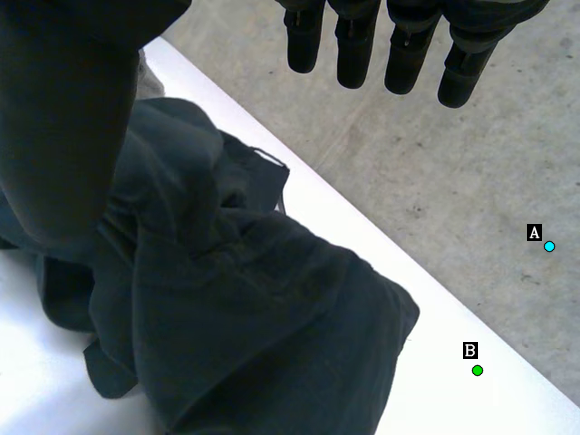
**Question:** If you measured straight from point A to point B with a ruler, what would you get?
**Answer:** The vector from point A to point B has a length of 22.9 cm.

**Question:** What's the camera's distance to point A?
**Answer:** From the viewpoint of this photo, point A is 56.6 cm away.

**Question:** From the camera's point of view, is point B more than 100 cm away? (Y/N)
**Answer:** N.

